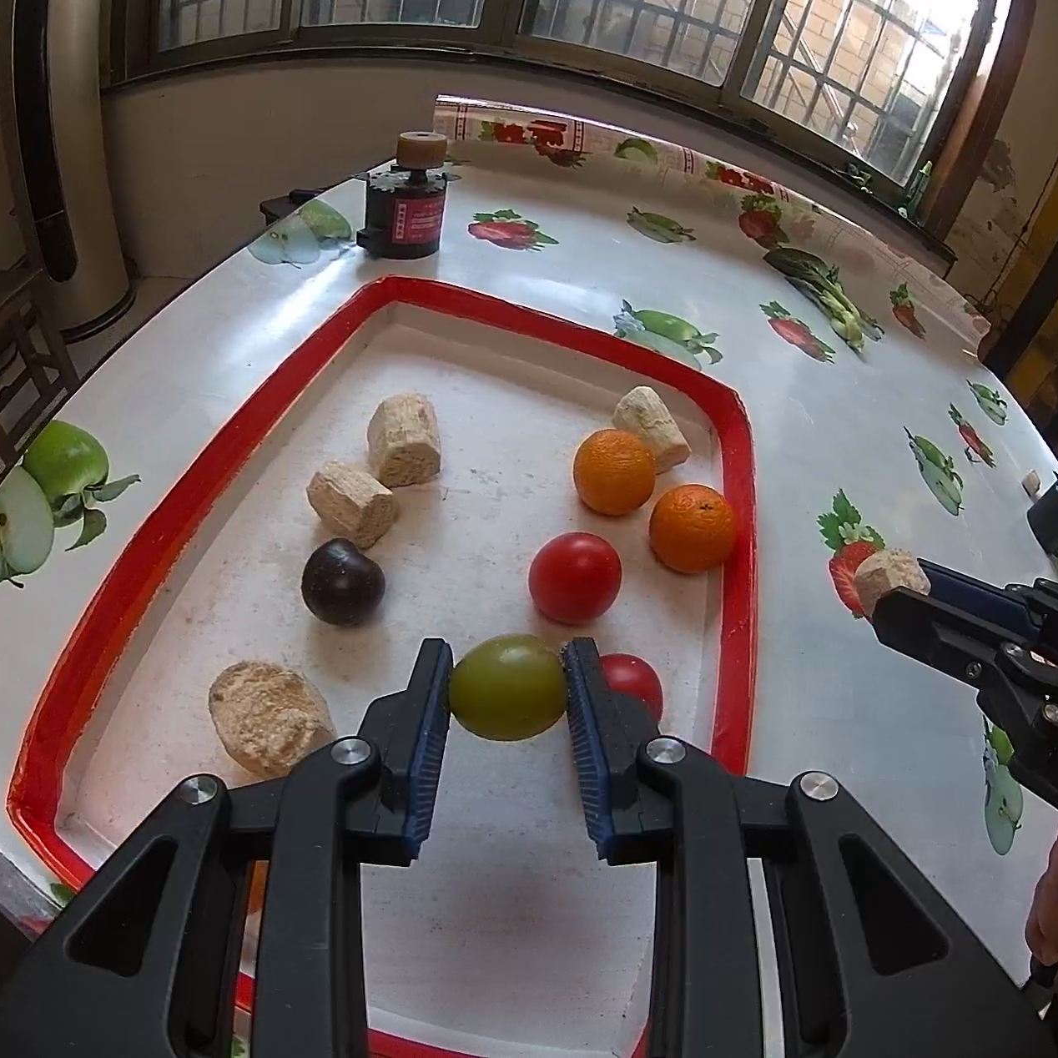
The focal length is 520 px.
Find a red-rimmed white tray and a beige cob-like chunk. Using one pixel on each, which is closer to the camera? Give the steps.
Red-rimmed white tray: pixel (552, 931), depth ≈ 11.8 cm
Beige cob-like chunk: pixel (348, 498), depth ≈ 17.1 cm
Comparison: 11.8 < 17.1
Answer: red-rimmed white tray
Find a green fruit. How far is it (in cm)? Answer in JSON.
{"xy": [506, 690], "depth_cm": 10.8}
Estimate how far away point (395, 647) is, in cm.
16.6
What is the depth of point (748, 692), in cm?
14.7
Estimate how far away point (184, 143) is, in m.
1.087
